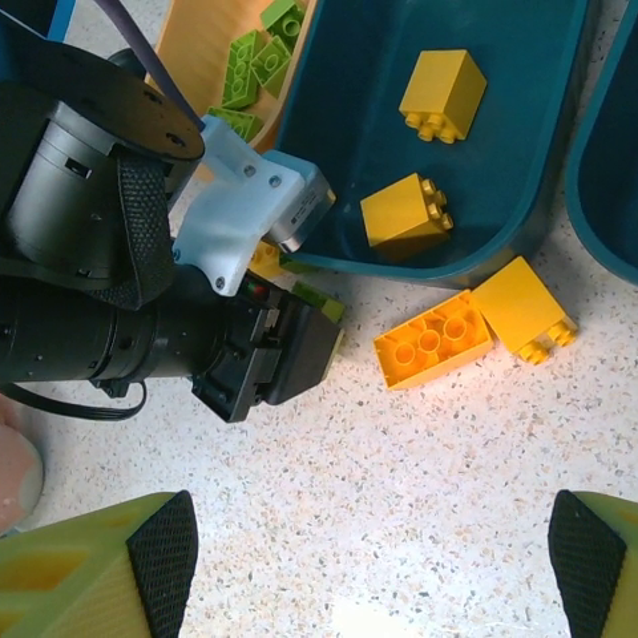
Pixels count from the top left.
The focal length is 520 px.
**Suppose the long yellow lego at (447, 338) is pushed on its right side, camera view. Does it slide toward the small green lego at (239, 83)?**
Yes

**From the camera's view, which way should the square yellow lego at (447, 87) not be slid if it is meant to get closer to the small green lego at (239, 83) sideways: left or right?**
Right

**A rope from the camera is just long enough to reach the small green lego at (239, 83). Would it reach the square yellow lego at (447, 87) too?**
Yes

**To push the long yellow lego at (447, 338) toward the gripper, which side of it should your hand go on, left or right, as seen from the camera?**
Right

